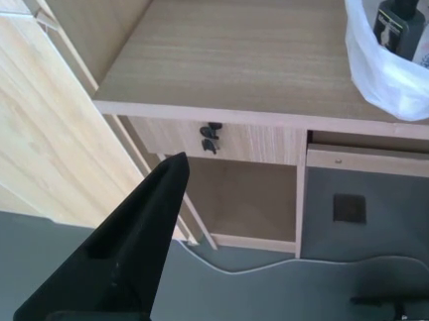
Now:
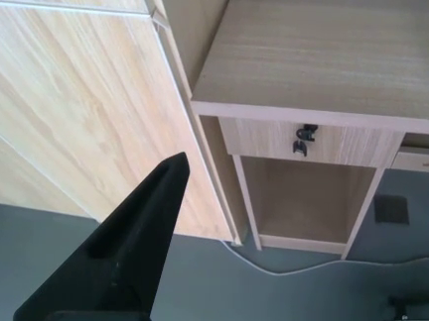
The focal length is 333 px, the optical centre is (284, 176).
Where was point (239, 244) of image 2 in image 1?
[195, 243]
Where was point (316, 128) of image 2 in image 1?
[220, 126]
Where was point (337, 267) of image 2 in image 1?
[292, 266]
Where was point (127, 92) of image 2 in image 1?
[38, 92]
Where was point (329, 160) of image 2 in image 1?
[244, 157]
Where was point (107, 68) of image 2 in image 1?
[12, 69]
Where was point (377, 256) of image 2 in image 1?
[332, 254]
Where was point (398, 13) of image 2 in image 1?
[315, 13]
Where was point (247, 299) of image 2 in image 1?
[200, 298]
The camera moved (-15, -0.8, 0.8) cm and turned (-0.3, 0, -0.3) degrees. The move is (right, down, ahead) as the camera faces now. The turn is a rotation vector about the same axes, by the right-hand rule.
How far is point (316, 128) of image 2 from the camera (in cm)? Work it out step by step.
Match in image 1: (220, 126)
Lens distortion: small
Without the rotation = (220, 126) rotated by (0.3, 0, 0.3) degrees = (220, 124)
Shift in x = 220 − 316 = -96 px
Pixels from centre = 220 − 284 = -64 px
Depth = (focal length × move right − pixels from centre × move ahead) / shift = (333 × (-15) − (-64) × 0.8) / (-96) = (-4995 − (-51.2)) / (-96) = -4943.8 / (-96) = 51.5 cm
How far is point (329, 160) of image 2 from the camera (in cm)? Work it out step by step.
Match in image 1: (244, 157)
Lens distortion: small
Without the rotation = (244, 157) rotated by (0.3, 0, 0.3) degrees = (244, 155)
Shift in x = 244 − 329 = -85 px
Pixels from centre = 244 − 284 = -40 px
Depth = (focal length × move right − pixels from centre × move ahead) / shift = (333 × (-15) − (-40) × 0.8) / (-85) = (-4995 − (-32)) / (-85) = -4963 / (-85) = 58.4 cm
